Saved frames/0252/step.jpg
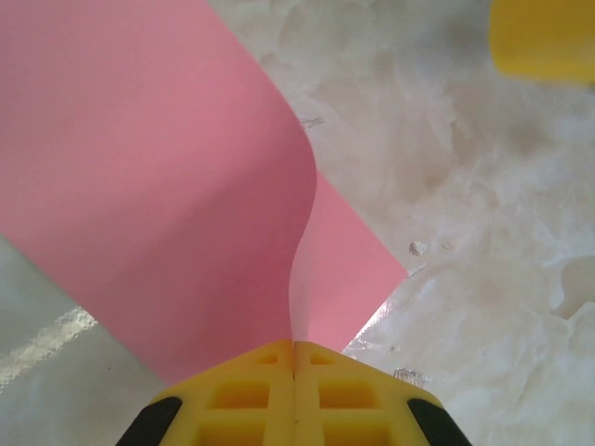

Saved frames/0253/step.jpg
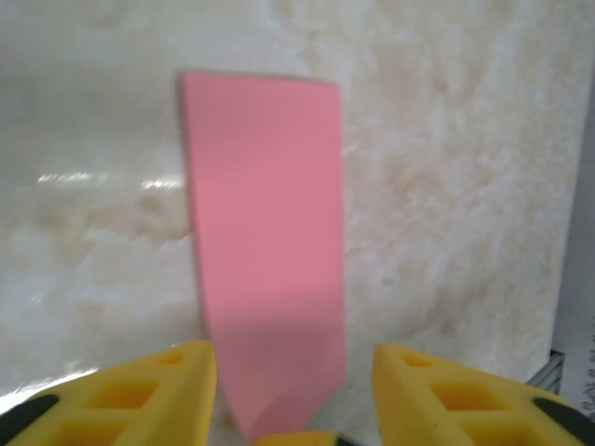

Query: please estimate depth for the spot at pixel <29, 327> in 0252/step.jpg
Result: Approximately 11.5 centimeters.
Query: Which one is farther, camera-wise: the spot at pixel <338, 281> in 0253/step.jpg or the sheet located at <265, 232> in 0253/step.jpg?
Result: The spot at pixel <338, 281> in 0253/step.jpg.
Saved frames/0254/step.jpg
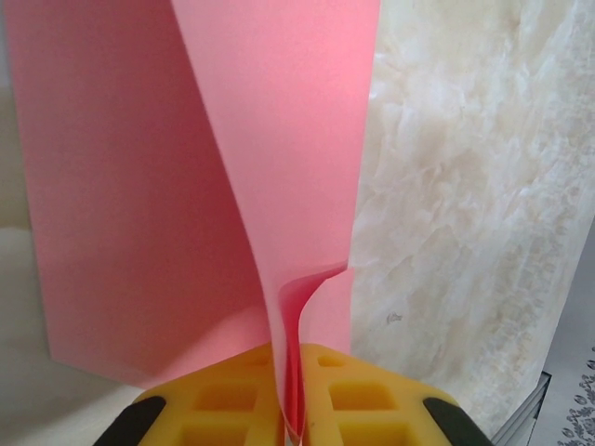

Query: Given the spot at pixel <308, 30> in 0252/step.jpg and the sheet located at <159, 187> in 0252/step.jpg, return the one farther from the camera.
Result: The spot at pixel <308, 30> in 0252/step.jpg.
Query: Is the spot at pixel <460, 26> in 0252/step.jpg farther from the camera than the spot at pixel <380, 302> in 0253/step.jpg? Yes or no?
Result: No.
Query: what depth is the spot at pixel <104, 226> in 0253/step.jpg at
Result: Approximately 14.2 centimeters.
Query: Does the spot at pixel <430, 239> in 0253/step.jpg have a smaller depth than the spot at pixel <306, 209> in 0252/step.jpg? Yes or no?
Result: No.
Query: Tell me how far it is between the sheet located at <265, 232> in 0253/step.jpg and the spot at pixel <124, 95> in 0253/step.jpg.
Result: Approximately 9.0 centimeters.
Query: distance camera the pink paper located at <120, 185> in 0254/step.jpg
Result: Approximately 7.6 centimeters.
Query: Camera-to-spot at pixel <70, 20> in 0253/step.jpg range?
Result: Approximately 12.4 centimeters.
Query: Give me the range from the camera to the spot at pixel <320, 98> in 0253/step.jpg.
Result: Approximately 19.9 centimeters.
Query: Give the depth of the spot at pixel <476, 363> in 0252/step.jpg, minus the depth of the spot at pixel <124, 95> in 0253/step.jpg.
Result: 2.5 centimeters.
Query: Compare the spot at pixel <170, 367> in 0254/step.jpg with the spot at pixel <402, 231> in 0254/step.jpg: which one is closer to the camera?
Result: The spot at pixel <170, 367> in 0254/step.jpg.
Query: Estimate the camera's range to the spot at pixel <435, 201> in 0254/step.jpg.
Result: Approximately 16.9 centimeters.
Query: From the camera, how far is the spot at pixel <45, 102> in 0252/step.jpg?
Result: Approximately 12.0 centimeters.
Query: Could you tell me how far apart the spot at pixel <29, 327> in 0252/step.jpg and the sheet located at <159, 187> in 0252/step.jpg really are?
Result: Approximately 6.1 centimeters.
